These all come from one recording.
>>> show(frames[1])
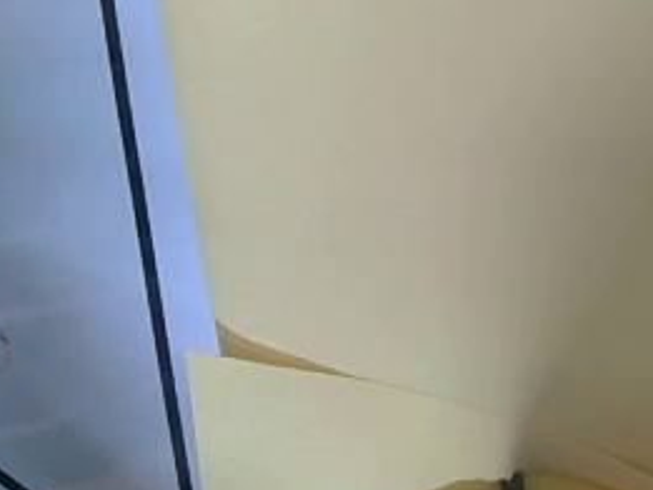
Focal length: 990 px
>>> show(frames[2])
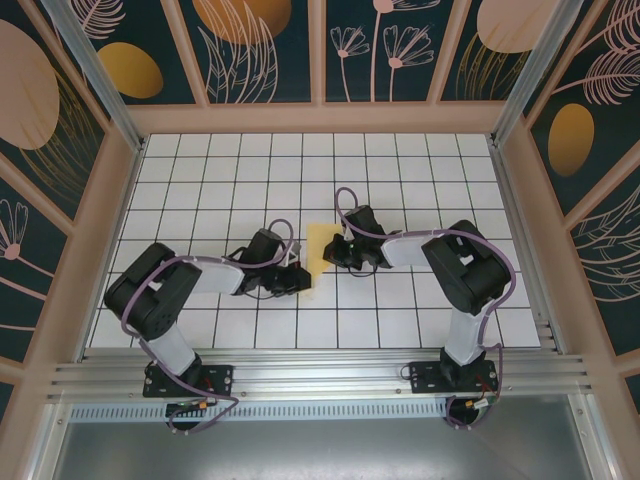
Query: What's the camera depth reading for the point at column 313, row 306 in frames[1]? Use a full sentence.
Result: Relative to the camera, the point at column 313, row 306 in frames[1] sits at a depth of 11.5 centimeters.
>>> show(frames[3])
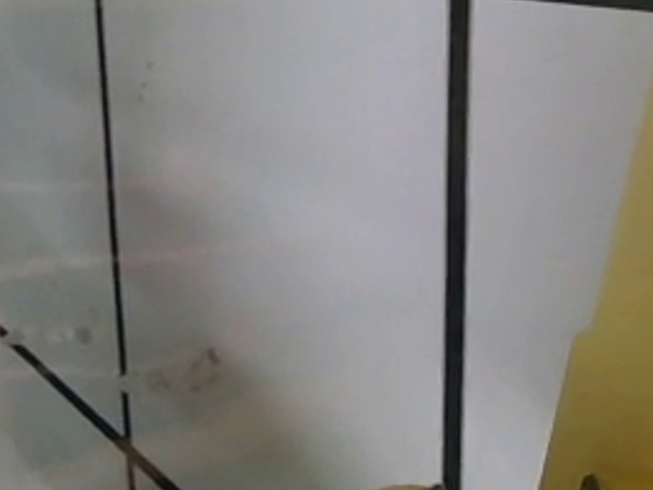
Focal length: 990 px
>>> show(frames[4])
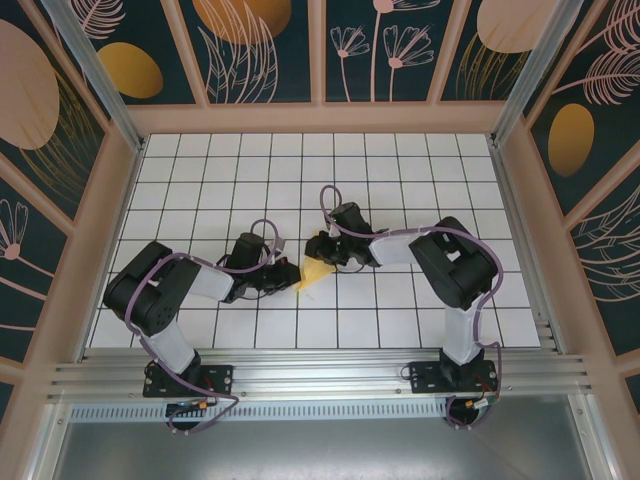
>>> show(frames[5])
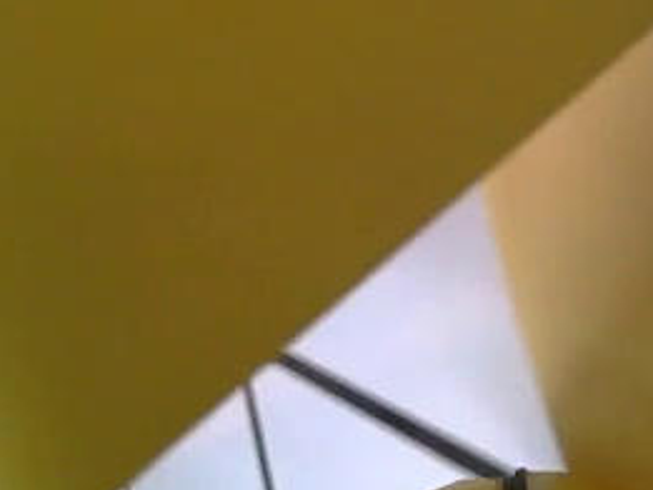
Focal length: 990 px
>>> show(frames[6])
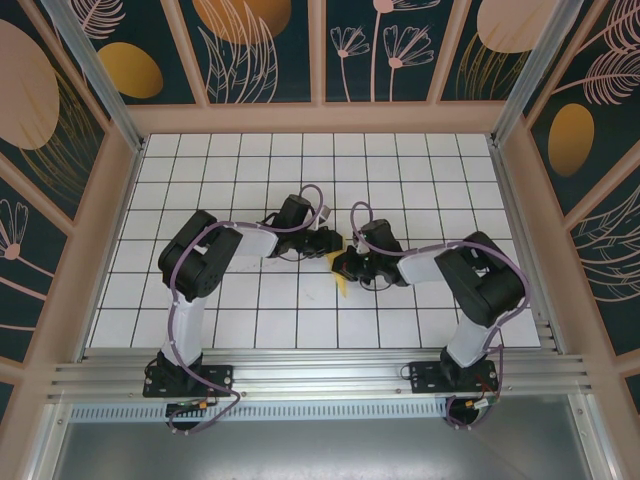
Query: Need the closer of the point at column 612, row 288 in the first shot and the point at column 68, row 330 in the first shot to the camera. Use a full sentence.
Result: Out of the point at column 612, row 288 in the first shot and the point at column 68, row 330 in the first shot, closest to the camera is the point at column 612, row 288 in the first shot.
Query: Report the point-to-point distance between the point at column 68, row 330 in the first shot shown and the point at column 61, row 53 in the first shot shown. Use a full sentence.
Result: Going straight from the point at column 68, row 330 in the first shot shown to the point at column 61, row 53 in the first shot shown covers 4.8 centimeters.
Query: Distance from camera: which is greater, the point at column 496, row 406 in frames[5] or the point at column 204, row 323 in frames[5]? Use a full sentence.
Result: Comparing the point at column 204, row 323 in frames[5] and the point at column 496, row 406 in frames[5], the more distant object is the point at column 496, row 406 in frames[5].
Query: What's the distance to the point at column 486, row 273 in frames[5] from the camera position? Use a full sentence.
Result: The distance between the lens and the point at column 486, row 273 in frames[5] is 10.2 centimeters.
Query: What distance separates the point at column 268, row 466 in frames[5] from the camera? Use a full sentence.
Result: The point at column 268, row 466 in frames[5] is at a depth of 17.8 centimeters.
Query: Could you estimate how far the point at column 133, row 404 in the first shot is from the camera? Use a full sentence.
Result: From where the picture was taken, the point at column 133, row 404 in the first shot is about 16.0 centimeters away.
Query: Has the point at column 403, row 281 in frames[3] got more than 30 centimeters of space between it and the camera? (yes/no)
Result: No
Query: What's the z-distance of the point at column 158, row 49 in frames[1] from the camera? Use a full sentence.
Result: From the lens, the point at column 158, row 49 in frames[1] is about 12.7 centimeters away.
